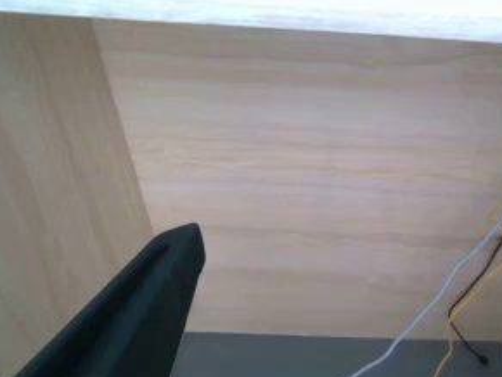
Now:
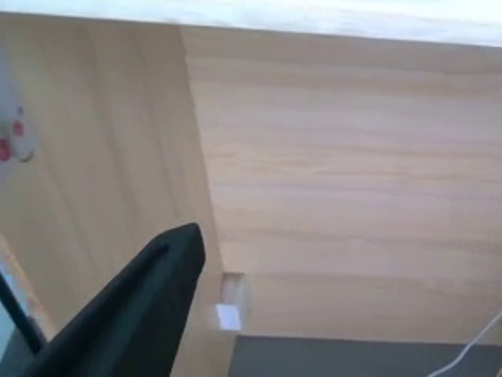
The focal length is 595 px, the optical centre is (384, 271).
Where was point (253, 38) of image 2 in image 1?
[166, 33]
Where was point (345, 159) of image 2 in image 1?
[271, 154]
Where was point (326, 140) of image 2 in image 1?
[249, 135]
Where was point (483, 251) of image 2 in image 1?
[420, 245]
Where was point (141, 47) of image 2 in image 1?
[36, 41]
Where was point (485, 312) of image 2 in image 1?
[429, 306]
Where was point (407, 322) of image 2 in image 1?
[352, 317]
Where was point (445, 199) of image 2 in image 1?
[375, 193]
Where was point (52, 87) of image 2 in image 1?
out of view
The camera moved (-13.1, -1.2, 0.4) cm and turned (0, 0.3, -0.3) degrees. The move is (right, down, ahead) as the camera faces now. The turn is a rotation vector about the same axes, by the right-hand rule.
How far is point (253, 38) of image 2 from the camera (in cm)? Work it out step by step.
Match in image 1: (166, 33)
Lens distortion: small
Without the rotation = (166, 33) rotated by (0, -0.3, 0.3) degrees = (164, 31)
Parallax in x = 164 - 253 = -89 px
Pixels from centre = 164 - 384 = -220 px
Depth = (focal length * move right - pixels from centre * move ahead) / parallax = (595 * (-13.1) - (-220) * 0.4) / (-89) = (-7794.5 - (-88)) / (-89) = -7706.5 / (-89) = 86.6 cm
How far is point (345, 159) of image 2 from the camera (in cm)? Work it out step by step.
Match in image 1: (271, 154)
Lens distortion: small
Without the rotation = (271, 154) rotated by (0, -0.3, 0.3) degrees = (268, 153)
Parallax in x = 268 - 345 = -77 px
Pixels from centre = 268 - 384 = -116 px
Depth = (focal length * move right - pixels from centre * move ahead) / parallax = (595 * (-13.1) - (-116) * 0.4) / (-77) = (-7794.5 - (-46.4)) / (-77) = -7748.1 / (-77) = 100.6 cm
